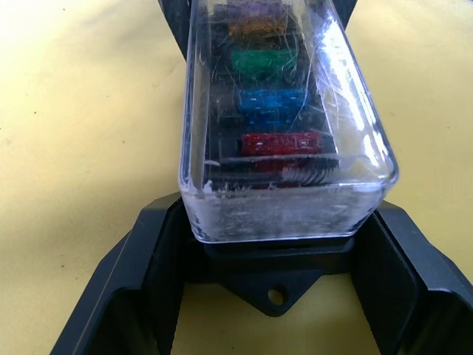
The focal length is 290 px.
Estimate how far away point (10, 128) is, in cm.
12.2
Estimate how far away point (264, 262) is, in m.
0.074
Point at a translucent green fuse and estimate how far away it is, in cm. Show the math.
Position in the image: (259, 66)
Endpoints: (232, 66), (295, 64)
Apparent size = sqrt((295 - 232)**2 + (66 - 64)**2) = 63 px
Physical size ~ 1.7 cm
Distance = focal length * physical size / apparent size = 290 * 1.7 / 63 = 7.8 cm
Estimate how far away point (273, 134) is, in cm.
6.5
